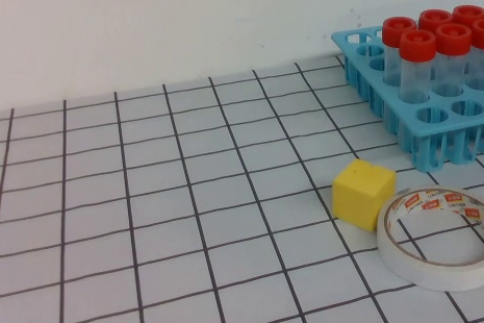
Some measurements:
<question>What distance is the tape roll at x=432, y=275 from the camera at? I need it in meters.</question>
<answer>0.419</answer>
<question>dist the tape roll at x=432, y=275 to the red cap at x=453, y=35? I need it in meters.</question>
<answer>0.199</answer>
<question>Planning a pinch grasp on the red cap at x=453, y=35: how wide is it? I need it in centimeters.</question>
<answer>2.7</answer>
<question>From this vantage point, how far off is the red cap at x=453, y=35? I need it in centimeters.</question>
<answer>51.4</answer>
